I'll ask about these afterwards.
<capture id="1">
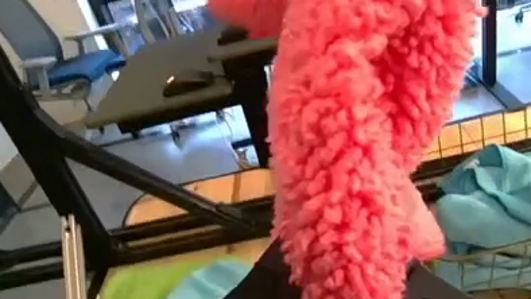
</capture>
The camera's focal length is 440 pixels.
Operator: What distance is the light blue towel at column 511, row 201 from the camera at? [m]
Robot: The light blue towel at column 511, row 201 sits about 0.439 metres away.
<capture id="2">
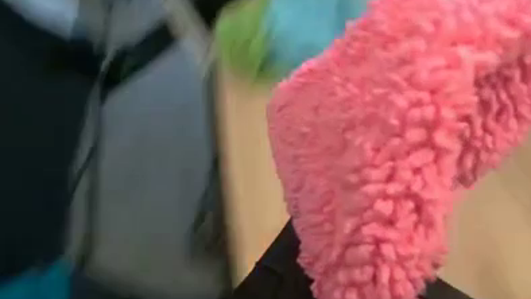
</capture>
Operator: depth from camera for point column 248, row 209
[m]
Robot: Maybe 0.554 metres.
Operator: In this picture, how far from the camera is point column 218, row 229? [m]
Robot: 0.566 metres or so.
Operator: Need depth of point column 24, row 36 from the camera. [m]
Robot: The depth is 0.817 metres.
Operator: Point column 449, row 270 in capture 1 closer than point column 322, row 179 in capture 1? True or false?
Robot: False.
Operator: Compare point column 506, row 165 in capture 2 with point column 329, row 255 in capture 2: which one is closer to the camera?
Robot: The closer one is point column 329, row 255 in capture 2.
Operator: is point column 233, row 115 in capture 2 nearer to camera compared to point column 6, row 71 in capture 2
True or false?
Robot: True.
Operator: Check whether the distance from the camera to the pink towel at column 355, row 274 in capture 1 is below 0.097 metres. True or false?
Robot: True.
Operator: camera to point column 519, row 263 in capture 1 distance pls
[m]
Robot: Close to 0.422 metres.
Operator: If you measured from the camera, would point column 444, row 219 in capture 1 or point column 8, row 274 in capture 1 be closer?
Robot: It looks like point column 444, row 219 in capture 1 is nearer.
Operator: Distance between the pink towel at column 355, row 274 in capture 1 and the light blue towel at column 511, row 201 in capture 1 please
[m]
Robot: ~0.449 metres
